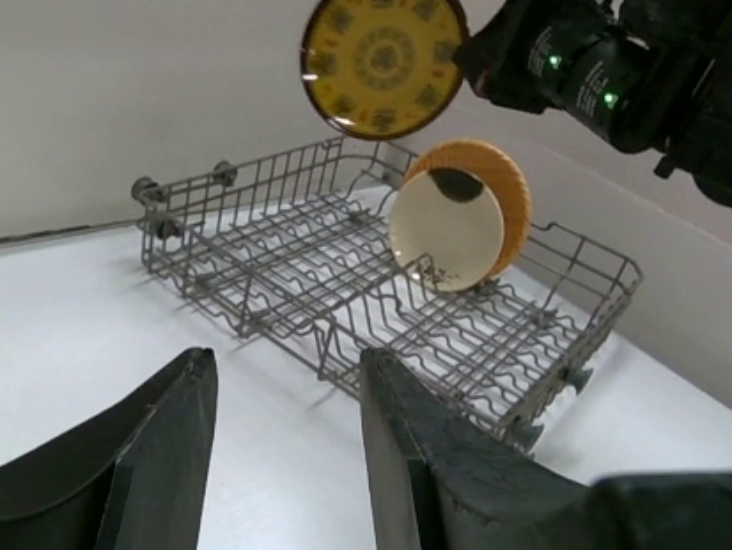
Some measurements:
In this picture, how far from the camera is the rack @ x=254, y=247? 33.4 inches
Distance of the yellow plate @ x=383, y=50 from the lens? 23.9 inches
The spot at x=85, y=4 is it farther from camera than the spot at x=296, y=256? No
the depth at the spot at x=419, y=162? 35.0 inches
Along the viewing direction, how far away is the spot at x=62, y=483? 2.9 inches
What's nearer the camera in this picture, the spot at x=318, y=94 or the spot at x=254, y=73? The spot at x=318, y=94
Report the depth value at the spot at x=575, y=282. 37.3 inches
